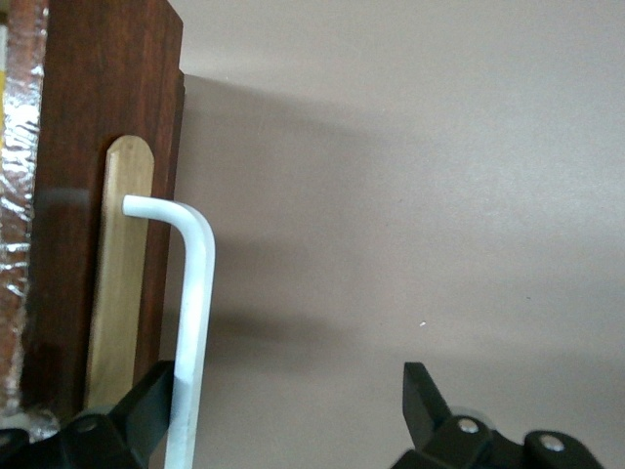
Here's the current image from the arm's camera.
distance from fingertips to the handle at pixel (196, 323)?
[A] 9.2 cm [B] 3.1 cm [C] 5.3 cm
[C]
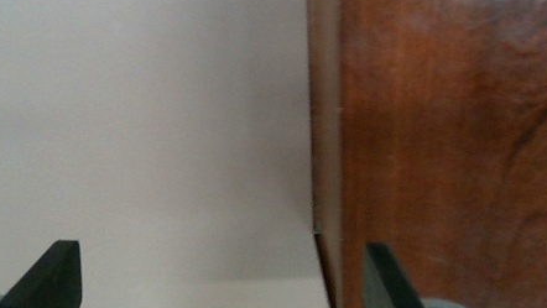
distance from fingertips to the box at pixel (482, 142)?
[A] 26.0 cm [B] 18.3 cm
[A]
